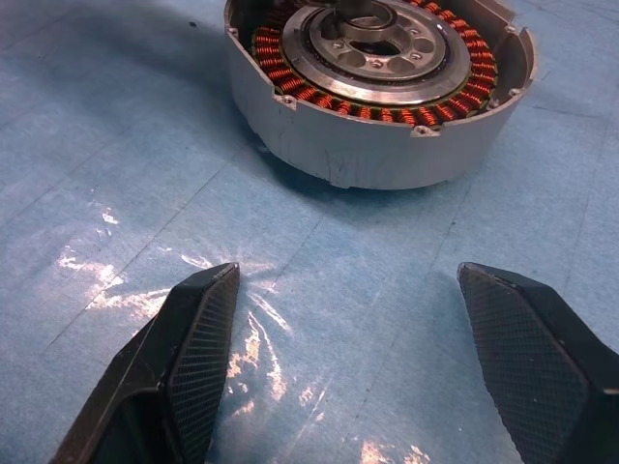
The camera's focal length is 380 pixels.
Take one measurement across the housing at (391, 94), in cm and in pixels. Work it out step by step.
Physical size ~ 8.8 cm
Edges: (233, 94), (522, 94)
Apparent size = 522 - 233 = 289 px
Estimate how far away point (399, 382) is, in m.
0.098
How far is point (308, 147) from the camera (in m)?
0.110
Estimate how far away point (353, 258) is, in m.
0.117
